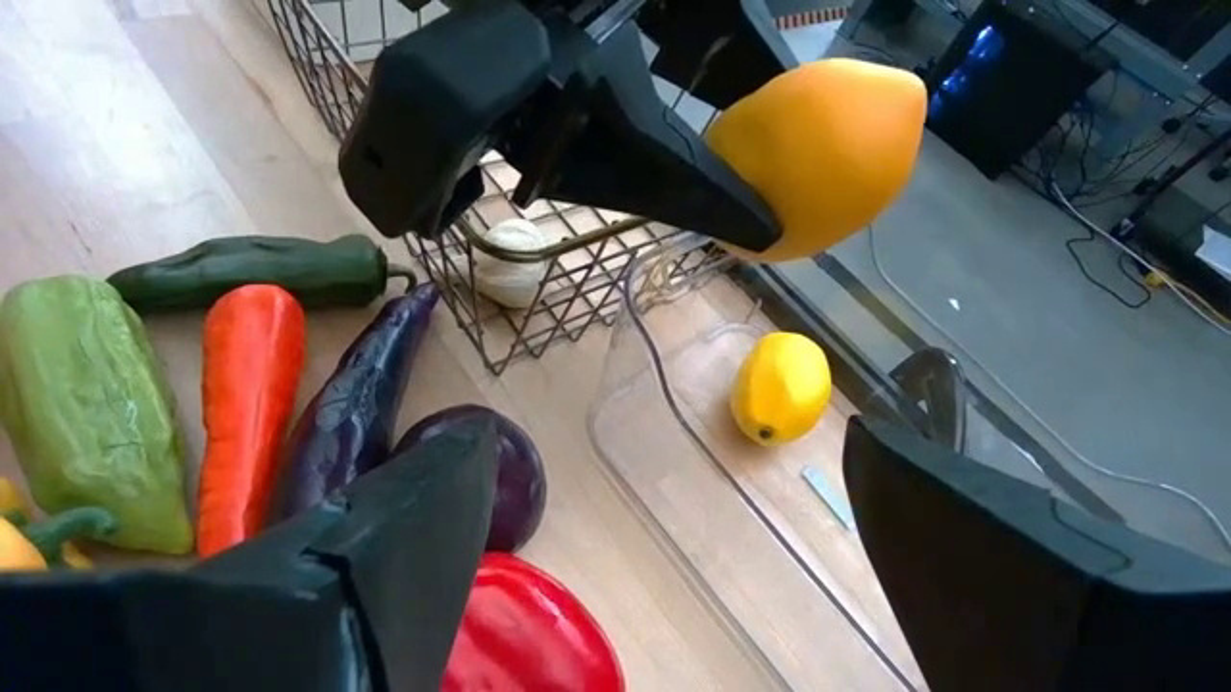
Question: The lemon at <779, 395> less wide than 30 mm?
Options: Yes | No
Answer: No

